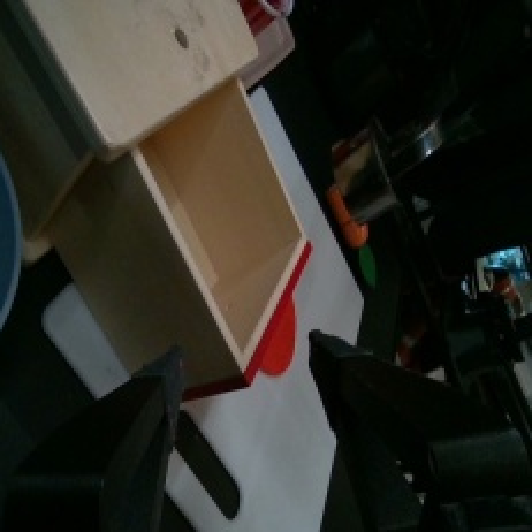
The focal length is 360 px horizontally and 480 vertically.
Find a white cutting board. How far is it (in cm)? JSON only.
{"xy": [272, 436], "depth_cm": 32.1}
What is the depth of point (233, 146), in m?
0.259
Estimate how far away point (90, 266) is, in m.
0.207
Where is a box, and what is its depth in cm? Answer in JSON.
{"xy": [194, 238], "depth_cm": 30.0}
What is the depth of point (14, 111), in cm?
16.3
